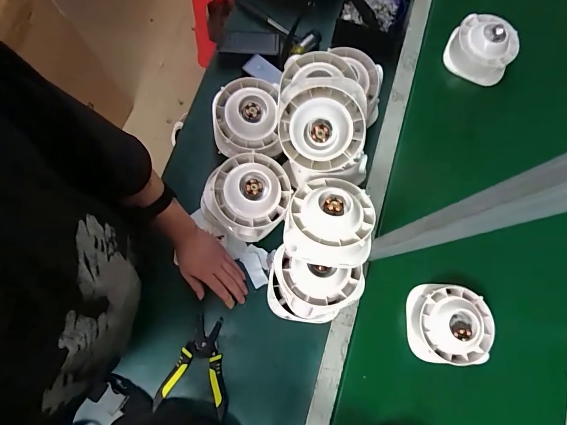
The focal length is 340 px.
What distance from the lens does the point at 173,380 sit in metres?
0.561

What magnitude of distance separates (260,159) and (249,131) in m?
0.053

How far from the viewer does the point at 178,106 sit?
1.486 m

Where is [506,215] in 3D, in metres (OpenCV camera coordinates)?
(0.164, 0.002, 0.250)

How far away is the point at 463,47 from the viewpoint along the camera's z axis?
714mm

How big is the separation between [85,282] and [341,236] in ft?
1.048

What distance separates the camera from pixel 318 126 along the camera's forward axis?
0.486 meters

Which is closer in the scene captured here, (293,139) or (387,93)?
(293,139)

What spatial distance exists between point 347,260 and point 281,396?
27.5cm

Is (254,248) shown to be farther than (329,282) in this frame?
Yes

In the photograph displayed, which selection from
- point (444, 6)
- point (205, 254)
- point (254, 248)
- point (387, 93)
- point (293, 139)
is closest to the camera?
point (293, 139)

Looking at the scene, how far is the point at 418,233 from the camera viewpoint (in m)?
0.361

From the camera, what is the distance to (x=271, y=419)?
1.887ft

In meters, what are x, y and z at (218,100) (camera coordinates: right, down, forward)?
(-0.112, -0.194, 0.588)

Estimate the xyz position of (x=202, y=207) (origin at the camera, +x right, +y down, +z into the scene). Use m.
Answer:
(-0.151, -0.009, 0.636)

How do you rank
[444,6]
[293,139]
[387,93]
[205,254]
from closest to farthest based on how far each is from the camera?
[293,139] → [205,254] → [387,93] → [444,6]

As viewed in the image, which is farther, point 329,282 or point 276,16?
point 276,16

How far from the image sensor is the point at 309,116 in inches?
19.05

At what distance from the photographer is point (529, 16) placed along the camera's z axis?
4.703 ft

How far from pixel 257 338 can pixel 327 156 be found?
1.109ft

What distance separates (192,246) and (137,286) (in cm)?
10.7

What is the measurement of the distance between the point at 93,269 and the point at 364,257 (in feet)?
1.186

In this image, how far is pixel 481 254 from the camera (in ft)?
2.446
